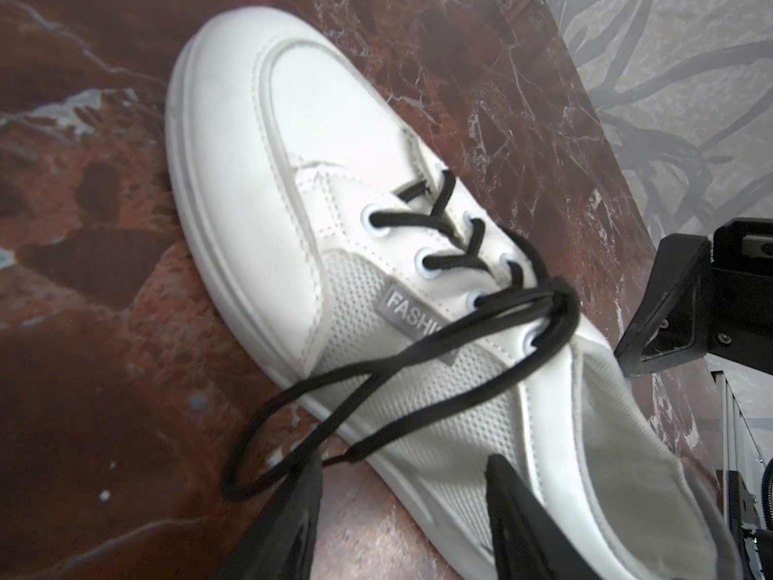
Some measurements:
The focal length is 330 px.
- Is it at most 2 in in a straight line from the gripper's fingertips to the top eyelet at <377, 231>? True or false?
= false
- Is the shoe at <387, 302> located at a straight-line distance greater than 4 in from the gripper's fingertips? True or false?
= false
